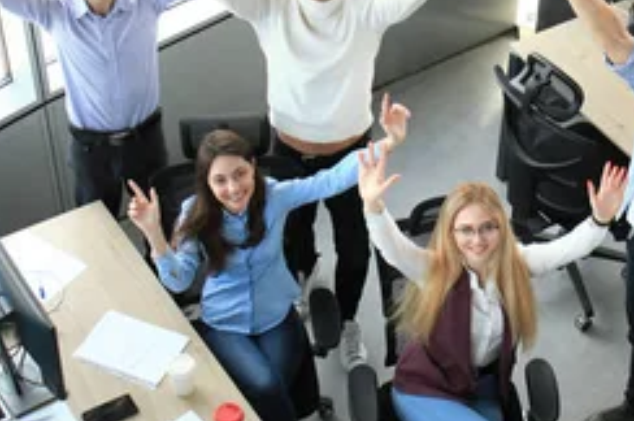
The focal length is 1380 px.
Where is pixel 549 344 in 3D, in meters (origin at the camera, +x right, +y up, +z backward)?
(0.90, -0.52, -5.29)

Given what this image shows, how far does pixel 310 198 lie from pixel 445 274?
582 millimetres

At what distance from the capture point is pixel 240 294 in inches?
174

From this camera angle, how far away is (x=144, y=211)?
4.29 meters

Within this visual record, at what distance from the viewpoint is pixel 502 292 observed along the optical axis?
406 cm

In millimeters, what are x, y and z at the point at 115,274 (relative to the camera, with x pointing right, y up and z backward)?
(-642, -205, -4484)

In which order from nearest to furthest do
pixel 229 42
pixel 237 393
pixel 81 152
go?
pixel 237 393, pixel 81 152, pixel 229 42

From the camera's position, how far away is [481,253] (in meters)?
4.00

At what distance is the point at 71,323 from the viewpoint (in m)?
4.34

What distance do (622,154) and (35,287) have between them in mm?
2248

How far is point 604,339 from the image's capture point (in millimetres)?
5319

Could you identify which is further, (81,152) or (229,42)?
(229,42)

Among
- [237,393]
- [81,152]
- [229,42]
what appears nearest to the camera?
[237,393]

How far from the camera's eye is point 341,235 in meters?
5.04

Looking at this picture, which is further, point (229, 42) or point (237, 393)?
point (229, 42)

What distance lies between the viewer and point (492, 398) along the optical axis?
4235mm

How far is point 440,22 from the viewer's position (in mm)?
6595

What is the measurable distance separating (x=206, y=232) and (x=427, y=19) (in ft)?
8.47

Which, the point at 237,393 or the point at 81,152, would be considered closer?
the point at 237,393

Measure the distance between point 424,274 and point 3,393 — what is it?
1284mm

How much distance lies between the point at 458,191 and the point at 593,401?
1.44 meters

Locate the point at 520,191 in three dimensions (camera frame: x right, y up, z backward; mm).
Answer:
(761, 73, -5091)

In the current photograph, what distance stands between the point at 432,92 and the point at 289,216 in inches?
70.2
